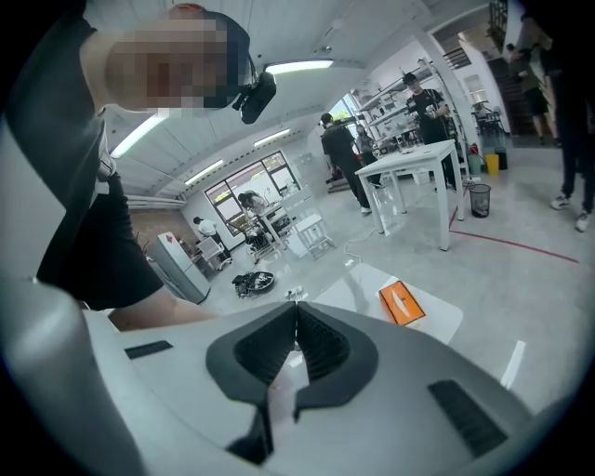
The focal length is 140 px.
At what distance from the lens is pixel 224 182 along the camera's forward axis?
4447mm

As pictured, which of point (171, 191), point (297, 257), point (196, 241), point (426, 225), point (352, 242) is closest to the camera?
point (426, 225)

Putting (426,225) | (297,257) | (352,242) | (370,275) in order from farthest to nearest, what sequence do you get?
1. (297,257)
2. (352,242)
3. (426,225)
4. (370,275)

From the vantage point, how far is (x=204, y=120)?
1.87 meters

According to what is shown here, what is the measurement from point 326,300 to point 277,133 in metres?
4.43

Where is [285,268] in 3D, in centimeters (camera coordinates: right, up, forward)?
(-18.8, -46.1, 197.4)

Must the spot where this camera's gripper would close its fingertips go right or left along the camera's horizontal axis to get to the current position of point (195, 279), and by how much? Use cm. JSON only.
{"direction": "left", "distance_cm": 207.3}

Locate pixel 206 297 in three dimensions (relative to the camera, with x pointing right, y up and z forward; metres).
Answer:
(-1.892, -1.256, 2.464)

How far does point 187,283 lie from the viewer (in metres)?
2.19

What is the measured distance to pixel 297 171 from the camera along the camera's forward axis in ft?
16.46

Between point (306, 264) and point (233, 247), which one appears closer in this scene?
point (306, 264)

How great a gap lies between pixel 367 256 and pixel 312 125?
5.38m

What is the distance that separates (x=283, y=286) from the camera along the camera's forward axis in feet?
5.24

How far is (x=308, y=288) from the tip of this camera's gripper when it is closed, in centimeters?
135.1

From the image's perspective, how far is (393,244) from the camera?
1267 mm

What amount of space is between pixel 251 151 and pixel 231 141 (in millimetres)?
1557

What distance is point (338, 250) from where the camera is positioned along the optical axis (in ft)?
5.54

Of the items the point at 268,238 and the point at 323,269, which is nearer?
the point at 323,269

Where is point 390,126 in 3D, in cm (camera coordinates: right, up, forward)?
(177.6, 211.2, 203.4)

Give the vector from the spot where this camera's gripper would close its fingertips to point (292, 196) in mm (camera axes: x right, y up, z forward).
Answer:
(-65, 476, 1378)

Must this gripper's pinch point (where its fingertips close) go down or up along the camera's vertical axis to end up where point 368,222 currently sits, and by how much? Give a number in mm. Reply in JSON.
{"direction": "up", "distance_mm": 244}

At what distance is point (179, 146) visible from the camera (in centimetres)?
207.2

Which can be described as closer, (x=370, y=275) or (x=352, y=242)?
(x=370, y=275)

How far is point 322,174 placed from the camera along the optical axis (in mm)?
5277

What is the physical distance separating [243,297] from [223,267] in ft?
8.33

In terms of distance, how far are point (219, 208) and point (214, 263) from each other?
6.445 ft

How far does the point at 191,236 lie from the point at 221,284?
284.4cm
